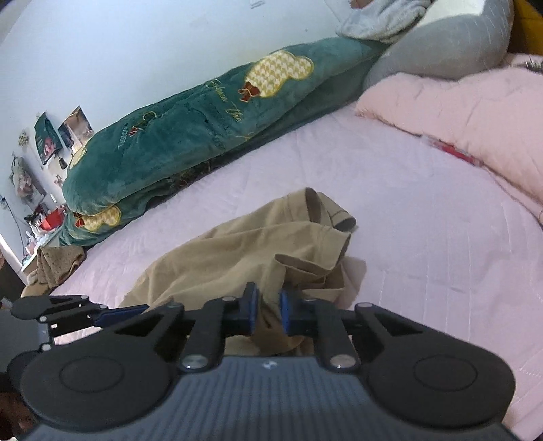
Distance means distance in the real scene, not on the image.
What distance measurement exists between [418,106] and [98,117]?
167.5 centimetres

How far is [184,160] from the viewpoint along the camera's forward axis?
2.510 ft

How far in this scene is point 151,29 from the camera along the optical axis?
98.2 centimetres

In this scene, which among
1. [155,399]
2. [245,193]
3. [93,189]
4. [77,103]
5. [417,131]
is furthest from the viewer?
[77,103]

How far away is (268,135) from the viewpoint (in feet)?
2.642

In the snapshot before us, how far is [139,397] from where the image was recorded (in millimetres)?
40

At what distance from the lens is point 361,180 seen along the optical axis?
1.074 feet

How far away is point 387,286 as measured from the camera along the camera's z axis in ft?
0.587

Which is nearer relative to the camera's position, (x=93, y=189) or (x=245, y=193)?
(x=245, y=193)

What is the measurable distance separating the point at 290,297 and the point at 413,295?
0.378ft

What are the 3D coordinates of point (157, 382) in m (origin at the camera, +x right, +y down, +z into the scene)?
(-0.025, 0.035, 0.046)

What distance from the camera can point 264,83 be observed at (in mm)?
711

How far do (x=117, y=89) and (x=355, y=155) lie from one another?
1477 millimetres

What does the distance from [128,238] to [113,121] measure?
1.042 meters

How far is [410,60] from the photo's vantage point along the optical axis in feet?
1.367

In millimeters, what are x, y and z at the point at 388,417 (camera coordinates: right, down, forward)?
(24, 37, 36)

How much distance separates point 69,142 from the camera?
128.0 centimetres

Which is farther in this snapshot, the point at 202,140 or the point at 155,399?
the point at 202,140

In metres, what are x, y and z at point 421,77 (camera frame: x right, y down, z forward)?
(0.334, -0.335, 0.403)

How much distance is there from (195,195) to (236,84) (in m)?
0.413

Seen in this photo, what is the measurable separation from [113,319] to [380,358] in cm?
20.9

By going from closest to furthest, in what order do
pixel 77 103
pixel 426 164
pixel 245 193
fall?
pixel 426 164 < pixel 245 193 < pixel 77 103

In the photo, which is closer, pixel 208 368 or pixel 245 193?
pixel 208 368
